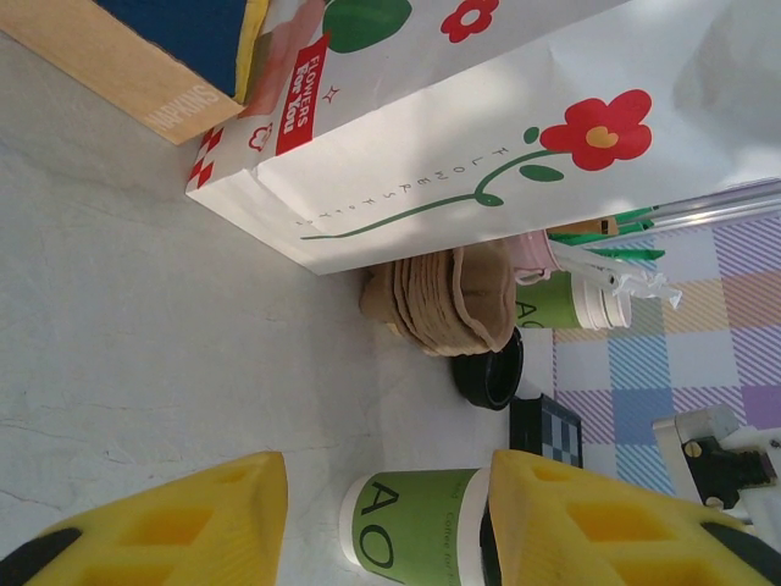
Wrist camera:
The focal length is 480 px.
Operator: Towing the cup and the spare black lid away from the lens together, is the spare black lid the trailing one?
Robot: no
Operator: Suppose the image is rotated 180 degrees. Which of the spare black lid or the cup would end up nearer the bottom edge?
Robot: the spare black lid
